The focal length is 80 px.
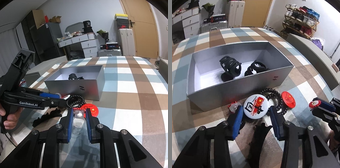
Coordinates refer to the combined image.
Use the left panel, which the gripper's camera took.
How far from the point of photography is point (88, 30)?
1468 millimetres

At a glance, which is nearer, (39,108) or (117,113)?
(39,108)

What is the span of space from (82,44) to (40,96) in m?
1.758

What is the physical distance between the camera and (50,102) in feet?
0.488

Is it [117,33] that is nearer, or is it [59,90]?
[59,90]

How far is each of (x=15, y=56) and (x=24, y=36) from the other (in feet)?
2.857

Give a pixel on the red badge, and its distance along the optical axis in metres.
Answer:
(93, 110), 0.173 metres

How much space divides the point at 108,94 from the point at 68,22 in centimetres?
243.3

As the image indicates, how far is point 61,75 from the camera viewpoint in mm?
327

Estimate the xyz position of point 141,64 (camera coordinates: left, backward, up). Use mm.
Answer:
(-313, -340, 110)

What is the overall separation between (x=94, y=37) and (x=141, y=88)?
5.659 feet

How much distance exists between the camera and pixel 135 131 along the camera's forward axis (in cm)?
10.7

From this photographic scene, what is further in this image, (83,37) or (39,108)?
(83,37)

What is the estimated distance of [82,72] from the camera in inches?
11.32

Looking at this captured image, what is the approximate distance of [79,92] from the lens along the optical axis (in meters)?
0.215

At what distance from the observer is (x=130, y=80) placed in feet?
0.819

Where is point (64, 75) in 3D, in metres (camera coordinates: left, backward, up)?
(0.081, -0.324, 0.037)

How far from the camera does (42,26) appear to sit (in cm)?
154.0
